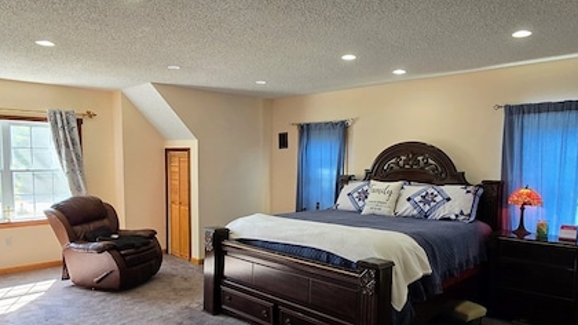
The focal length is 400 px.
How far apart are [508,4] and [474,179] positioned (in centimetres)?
246

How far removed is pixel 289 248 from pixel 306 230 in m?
0.20

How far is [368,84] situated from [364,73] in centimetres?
80

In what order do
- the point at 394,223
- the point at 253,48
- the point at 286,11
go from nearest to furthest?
the point at 286,11, the point at 253,48, the point at 394,223

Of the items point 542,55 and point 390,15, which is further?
point 542,55

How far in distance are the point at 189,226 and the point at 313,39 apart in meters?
3.35

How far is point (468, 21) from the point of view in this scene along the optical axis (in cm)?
277

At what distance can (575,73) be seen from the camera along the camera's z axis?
398cm

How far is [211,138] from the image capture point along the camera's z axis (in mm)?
5436

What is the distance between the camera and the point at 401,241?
3029 millimetres

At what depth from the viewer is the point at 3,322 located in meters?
3.17

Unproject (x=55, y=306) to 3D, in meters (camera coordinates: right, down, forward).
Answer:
(-2.25, 1.39, 3.59)

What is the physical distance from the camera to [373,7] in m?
2.43

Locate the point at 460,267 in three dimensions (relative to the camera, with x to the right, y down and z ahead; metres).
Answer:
(1.38, 0.87, 3.53)

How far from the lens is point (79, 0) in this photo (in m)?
2.10

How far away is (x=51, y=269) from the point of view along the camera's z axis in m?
4.75

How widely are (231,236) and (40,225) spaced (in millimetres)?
2833

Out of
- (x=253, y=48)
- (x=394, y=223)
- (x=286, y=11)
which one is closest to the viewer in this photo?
(x=286, y=11)

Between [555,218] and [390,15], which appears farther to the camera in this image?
[555,218]

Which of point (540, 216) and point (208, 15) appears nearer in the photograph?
point (208, 15)

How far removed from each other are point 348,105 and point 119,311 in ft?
12.3

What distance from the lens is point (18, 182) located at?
4636 millimetres

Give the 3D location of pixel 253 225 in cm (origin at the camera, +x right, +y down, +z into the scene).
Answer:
(-33, 57, 362)
